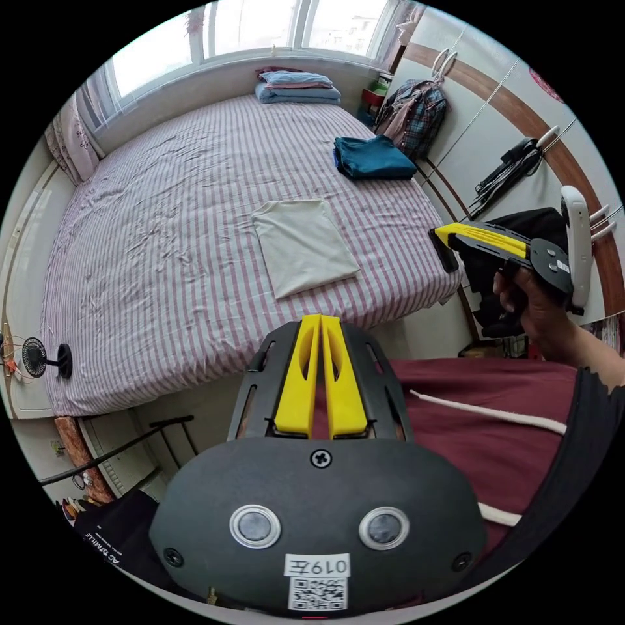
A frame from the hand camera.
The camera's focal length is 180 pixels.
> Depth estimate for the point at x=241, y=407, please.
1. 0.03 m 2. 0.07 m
2
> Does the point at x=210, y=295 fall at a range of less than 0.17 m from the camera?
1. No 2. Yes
1
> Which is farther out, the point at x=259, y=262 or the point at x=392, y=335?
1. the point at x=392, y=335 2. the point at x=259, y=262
1
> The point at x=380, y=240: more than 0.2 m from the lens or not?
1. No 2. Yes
2
